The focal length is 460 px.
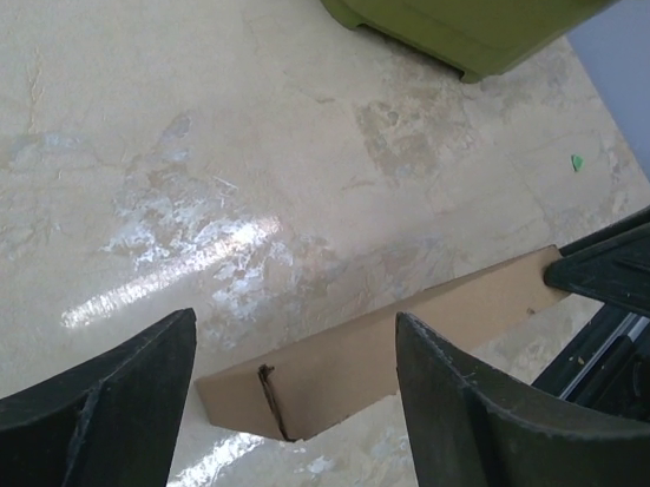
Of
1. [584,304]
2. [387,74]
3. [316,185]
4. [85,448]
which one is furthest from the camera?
[584,304]

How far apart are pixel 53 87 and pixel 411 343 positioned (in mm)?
297

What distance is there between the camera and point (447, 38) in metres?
0.416

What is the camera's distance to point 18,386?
249 mm

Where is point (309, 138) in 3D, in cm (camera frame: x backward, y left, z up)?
(-37.9, 1.3, 8.6)

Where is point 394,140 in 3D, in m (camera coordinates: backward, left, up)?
(-0.421, -0.063, 0.094)

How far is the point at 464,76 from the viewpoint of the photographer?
1.554 feet

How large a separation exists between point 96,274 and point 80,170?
2.72 inches

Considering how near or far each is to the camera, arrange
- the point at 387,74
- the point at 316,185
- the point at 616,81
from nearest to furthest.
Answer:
1. the point at 316,185
2. the point at 387,74
3. the point at 616,81

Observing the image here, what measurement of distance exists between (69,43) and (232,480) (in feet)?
1.021

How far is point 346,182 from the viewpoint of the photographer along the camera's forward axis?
0.384m

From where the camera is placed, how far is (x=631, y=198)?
1.884 ft

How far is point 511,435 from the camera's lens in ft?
0.208

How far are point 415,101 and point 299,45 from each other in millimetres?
125

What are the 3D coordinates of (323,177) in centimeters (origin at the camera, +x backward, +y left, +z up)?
(-37.5, 0.1, 5.4)

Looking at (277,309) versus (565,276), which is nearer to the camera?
(565,276)

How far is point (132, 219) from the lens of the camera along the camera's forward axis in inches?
11.79

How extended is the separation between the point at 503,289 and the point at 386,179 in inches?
7.16

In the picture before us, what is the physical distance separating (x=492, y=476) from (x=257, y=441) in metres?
0.256

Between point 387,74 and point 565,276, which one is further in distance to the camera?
point 387,74

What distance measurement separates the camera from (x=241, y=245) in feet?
1.077

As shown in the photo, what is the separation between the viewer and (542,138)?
0.522m
